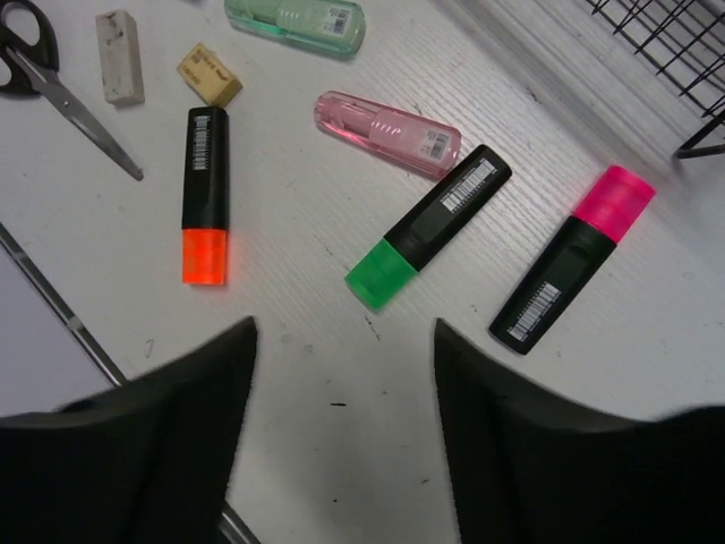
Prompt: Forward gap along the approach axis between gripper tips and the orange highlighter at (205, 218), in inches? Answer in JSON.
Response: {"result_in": 4.3}

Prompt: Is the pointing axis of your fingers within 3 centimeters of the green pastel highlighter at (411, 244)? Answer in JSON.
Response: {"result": false}

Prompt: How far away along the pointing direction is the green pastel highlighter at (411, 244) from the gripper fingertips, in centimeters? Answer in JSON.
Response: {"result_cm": 8.1}

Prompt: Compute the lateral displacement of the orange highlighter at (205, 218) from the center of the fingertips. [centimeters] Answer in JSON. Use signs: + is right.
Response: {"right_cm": -8.6}

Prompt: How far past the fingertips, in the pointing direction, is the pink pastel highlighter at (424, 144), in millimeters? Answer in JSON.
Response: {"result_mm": 122}

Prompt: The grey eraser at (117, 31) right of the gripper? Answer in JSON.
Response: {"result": false}

